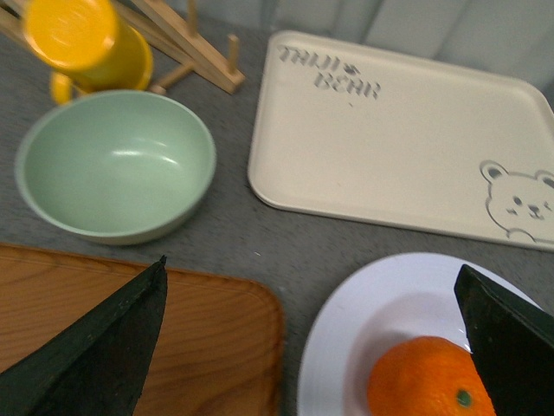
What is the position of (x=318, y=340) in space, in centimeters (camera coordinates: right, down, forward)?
(2.8, 8.6, 23.6)

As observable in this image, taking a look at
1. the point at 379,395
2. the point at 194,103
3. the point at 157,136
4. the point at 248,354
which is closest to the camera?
the point at 379,395

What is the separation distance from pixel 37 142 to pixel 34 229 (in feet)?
0.22

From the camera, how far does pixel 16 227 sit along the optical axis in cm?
26.9

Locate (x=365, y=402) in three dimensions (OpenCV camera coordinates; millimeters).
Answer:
(62, 131, 239)

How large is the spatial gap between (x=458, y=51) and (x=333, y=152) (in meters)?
0.26

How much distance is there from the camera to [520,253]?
1.144 feet

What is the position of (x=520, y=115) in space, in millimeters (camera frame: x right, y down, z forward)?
(333, -133, 467)

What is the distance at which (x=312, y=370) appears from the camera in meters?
0.23

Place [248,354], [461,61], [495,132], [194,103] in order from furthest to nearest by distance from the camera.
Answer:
[461,61]
[495,132]
[194,103]
[248,354]

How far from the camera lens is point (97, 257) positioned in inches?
10.25

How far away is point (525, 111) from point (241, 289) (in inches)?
18.54

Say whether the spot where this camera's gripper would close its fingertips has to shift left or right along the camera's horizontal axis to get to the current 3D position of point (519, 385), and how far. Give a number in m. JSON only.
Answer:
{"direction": "right", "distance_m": 0.044}

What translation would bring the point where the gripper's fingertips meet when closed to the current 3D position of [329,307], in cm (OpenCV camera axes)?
(2.7, 4.8, 14.5)

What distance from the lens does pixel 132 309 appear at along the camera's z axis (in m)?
0.08

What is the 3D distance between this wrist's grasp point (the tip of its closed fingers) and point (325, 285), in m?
0.20

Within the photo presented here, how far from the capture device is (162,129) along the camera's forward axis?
11.91 inches

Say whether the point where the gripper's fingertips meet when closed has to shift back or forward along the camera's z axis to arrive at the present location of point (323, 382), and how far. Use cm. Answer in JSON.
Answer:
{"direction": "forward", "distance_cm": 12.4}

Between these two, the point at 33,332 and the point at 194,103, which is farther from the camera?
the point at 194,103

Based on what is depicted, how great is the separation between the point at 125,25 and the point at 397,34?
33.8 cm

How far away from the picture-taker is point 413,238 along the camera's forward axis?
332 millimetres

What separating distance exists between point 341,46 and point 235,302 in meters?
0.37

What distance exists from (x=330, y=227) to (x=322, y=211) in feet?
0.06

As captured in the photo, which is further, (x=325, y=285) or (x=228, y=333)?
(x=325, y=285)

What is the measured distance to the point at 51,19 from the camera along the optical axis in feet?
0.83

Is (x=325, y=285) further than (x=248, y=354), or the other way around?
(x=325, y=285)

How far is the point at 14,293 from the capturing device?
0.23 meters
